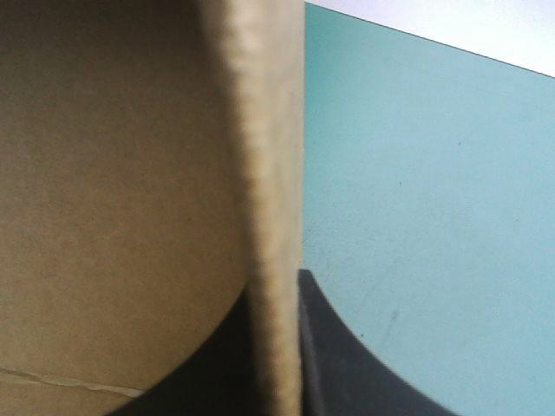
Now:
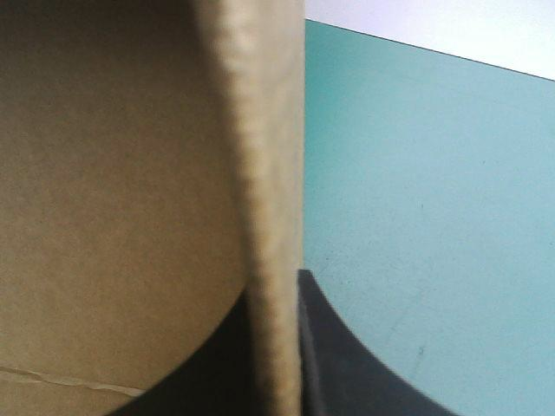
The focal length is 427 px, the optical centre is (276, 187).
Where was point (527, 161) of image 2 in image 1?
[499, 145]
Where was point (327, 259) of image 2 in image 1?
[309, 230]
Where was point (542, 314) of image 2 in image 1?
[506, 284]
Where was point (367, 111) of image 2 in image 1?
[352, 92]
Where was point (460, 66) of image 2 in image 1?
[441, 53]
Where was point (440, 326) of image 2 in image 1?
[412, 293]
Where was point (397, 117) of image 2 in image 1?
[381, 99]
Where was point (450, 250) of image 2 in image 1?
[425, 225]
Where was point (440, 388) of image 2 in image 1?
[410, 349]
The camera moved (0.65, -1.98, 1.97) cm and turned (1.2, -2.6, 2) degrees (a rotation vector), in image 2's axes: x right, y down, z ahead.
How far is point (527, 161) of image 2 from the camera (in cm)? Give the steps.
In image 1: (499, 145)
Lens distortion: small
Corrected for the turn = (499, 145) rotated by (-1.2, 2.6, -2) degrees = (522, 145)
Disparity in y = 145 - 161 = -16 px
Pixels from centre = 145 - 187 = -42 px
Depth = (focal length × move down - pixels from centre × move ahead) / disparity = (427 × (-1.98) - (-42) × 1.97) / (-16) = (-845.46 - (-82.74)) / (-16) = -762.72 / (-16) = 47.7 cm
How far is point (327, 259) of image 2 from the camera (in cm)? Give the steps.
In image 1: (309, 230)
Lens distortion: small
Corrected for the turn = (309, 230) rotated by (-1.2, 2.6, -2) degrees = (330, 238)
Disparity in y = 238 - 259 = -21 px
Pixels from centre = 238 - 187 = 51 px
Depth = (focal length × move down - pixels from centre × move ahead) / disparity = (427 × (-1.98) - 51 × 1.97) / (-21) = (-845.46 - 100.47) / (-21) = -945.93 / (-21) = 45.0 cm
